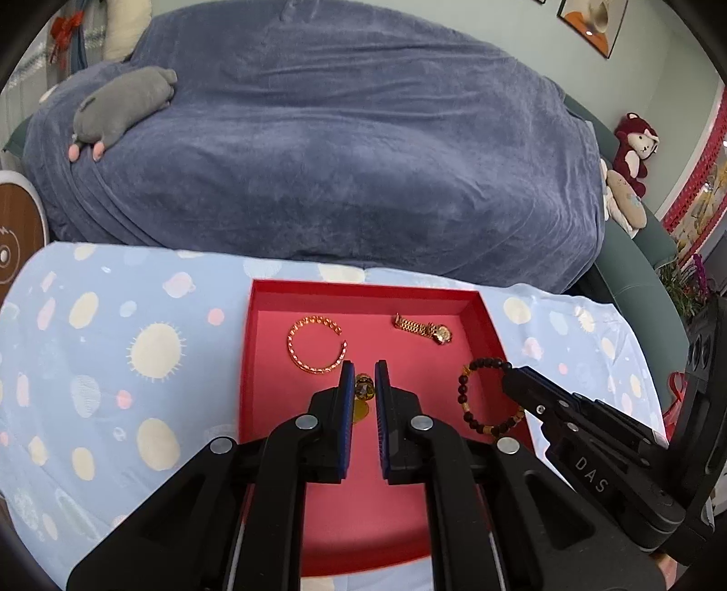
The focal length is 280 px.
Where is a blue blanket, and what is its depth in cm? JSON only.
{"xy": [341, 150], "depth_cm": 63.1}
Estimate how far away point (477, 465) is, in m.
0.062
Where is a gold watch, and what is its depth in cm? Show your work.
Position in the image: (425, 328)
Edge pixels: (394, 317), (451, 339)
Span in pixels = sqrt((451 - 394)^2 + (339 - 317)^2) = 61 px
Real span ≈ 6.8 cm
Depth = focal length * real span / span in pixels = 280 * 6.8 / 61 = 31.2 cm
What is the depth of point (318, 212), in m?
0.679
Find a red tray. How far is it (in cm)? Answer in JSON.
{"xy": [364, 290], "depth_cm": 26.6}
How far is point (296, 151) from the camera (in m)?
0.602
